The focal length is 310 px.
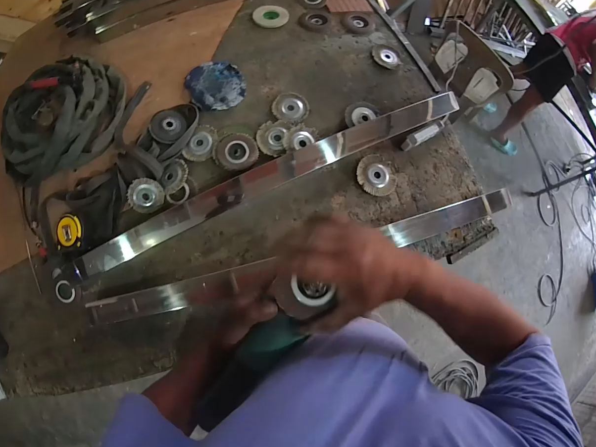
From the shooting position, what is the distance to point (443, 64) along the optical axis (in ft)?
4.13

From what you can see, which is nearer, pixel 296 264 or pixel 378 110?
pixel 296 264

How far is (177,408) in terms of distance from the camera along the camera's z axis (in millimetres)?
315

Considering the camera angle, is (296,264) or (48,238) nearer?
(296,264)

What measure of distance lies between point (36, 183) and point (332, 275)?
70.1 centimetres

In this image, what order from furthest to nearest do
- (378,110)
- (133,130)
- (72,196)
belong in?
(378,110), (133,130), (72,196)

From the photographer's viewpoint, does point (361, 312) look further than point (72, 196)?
No

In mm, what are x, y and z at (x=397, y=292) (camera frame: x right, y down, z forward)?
(106, 72, 306)

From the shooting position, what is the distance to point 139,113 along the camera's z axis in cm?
60.1

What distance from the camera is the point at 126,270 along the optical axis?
1.782 ft

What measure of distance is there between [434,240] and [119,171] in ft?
2.25

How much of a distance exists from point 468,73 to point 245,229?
45.19 inches

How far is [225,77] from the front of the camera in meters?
0.64

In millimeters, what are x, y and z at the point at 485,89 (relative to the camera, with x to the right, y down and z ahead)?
(993, -694, 1262)

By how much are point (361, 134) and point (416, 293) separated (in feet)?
7.46

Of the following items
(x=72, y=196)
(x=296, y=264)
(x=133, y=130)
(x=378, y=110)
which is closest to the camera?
(x=296, y=264)

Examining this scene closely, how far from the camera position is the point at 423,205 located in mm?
655

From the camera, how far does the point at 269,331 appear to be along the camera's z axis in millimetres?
343

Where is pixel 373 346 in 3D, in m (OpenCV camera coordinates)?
(0.091, 0.144, 0.334)

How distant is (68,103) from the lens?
0.48 metres

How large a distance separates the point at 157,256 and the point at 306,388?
0.43 metres

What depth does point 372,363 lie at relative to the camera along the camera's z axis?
301 millimetres

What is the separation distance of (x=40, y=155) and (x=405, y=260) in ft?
2.35
